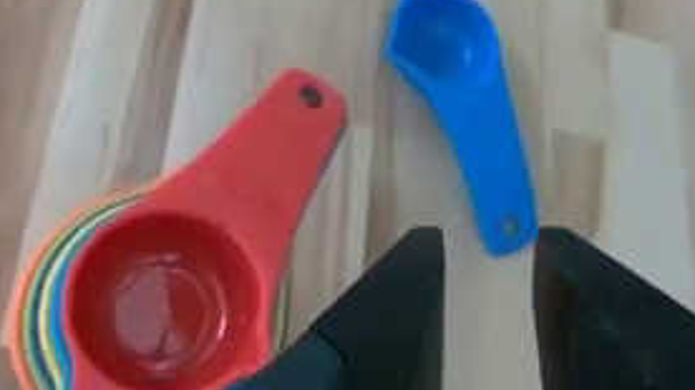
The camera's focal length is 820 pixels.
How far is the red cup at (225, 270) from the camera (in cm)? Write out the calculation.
True size: about 5.5 cm
Opposite edges: (155, 187), (269, 321)
Apparent size = sqrt((269 - 155)^2 + (321 - 187)^2) = 176 px
Distance from the camera = focal length * true size / apparent size = 820 * 5.5 / 176 = 25.6 cm
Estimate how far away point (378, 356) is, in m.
0.069
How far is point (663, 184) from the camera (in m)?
0.430
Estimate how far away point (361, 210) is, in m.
0.358
